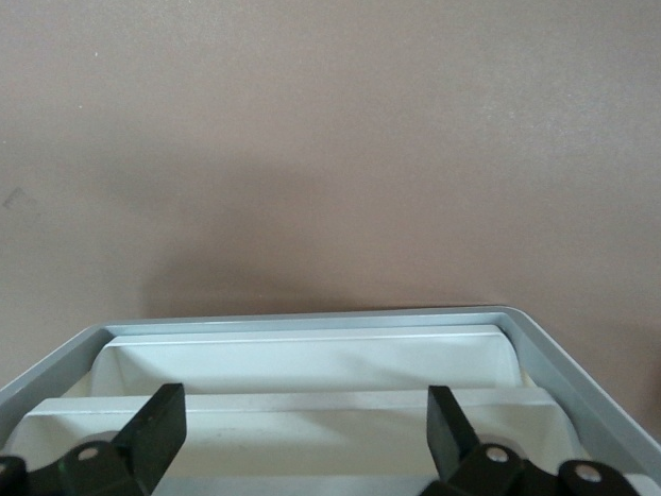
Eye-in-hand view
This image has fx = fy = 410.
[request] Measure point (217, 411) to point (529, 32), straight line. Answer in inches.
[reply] about 10.2 inches
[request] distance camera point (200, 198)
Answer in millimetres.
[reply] about 271 millimetres
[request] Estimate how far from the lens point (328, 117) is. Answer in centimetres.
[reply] about 25.0 centimetres
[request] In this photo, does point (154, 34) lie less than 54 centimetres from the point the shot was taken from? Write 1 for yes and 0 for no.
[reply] 1
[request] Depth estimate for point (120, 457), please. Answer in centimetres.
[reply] about 10.4 centimetres
